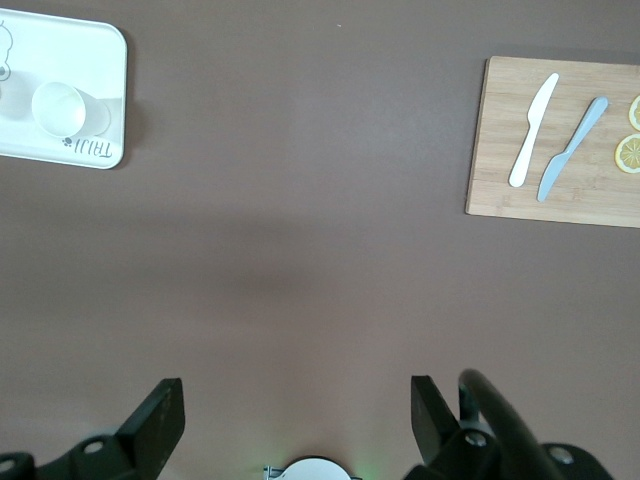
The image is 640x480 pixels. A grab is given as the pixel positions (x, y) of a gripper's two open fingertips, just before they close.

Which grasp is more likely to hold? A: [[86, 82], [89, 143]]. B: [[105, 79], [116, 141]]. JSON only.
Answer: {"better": "A", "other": "misses"}

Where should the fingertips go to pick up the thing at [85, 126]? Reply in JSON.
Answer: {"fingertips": [[76, 144], [81, 83]]}

